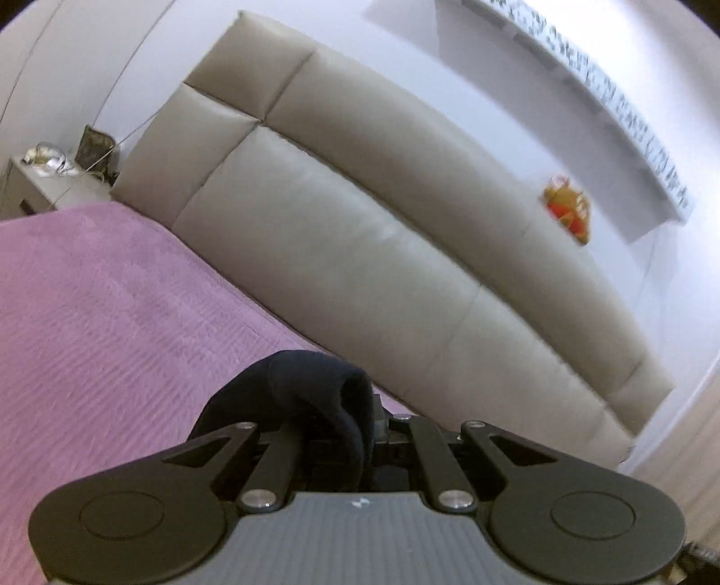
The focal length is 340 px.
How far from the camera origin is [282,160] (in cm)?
65.4

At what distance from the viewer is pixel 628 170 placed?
2.611 feet

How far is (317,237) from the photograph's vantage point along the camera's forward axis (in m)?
0.689

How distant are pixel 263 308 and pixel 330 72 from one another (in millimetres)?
551

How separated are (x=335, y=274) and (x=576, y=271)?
0.607 m

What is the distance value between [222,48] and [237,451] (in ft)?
2.855

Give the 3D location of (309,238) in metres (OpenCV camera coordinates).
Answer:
(-0.103, -0.175, 0.688)

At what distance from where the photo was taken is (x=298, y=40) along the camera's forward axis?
0.551 metres

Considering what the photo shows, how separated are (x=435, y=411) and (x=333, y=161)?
0.622 m

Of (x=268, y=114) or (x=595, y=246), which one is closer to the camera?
(x=268, y=114)

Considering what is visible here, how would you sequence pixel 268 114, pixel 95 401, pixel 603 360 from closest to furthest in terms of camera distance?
pixel 95 401
pixel 268 114
pixel 603 360

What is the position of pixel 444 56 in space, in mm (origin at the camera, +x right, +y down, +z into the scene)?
(248, -771, 735)

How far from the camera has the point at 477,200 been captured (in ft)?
2.223

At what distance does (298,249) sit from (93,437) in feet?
1.744

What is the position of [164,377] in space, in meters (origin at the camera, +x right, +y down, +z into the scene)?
(-0.272, 0.077, 0.414)

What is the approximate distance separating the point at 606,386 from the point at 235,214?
1135mm

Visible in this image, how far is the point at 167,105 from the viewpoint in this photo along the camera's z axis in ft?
1.992

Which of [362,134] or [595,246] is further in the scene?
[595,246]

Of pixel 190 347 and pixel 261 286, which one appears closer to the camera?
pixel 190 347

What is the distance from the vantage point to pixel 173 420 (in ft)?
1.236

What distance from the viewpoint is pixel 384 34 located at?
71.8 centimetres

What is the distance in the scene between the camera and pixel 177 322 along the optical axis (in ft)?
1.693

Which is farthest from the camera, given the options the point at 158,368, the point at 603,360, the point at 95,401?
the point at 603,360
